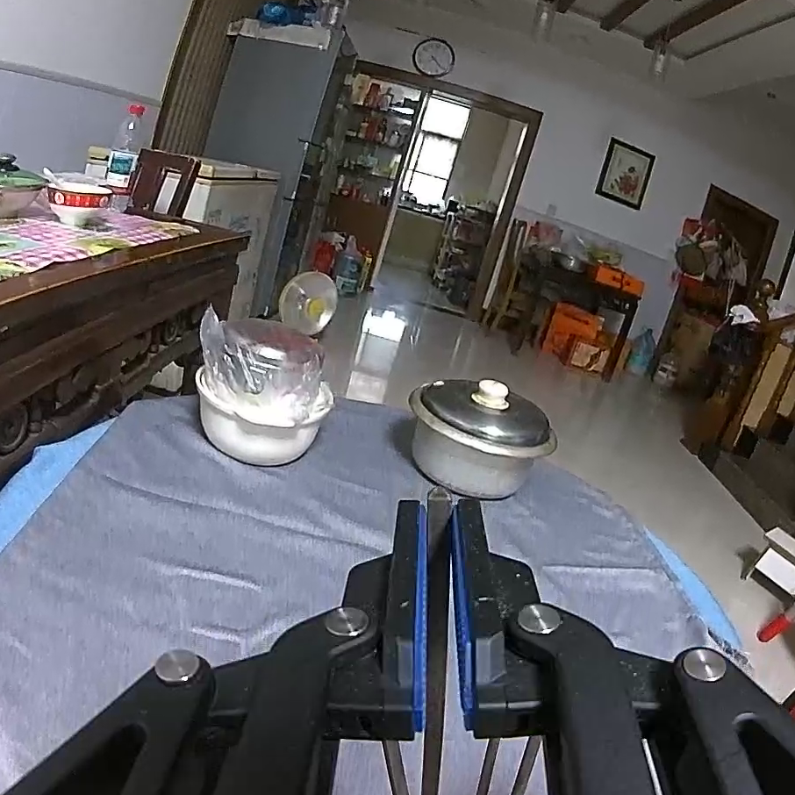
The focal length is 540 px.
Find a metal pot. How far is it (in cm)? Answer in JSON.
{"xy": [476, 441], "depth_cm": 69.9}
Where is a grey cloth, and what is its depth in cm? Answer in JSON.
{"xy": [164, 544], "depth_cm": 46.4}
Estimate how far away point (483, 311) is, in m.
5.00
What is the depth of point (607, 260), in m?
4.68
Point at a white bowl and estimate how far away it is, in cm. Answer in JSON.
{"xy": [266, 446], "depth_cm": 63.7}
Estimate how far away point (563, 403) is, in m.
3.39
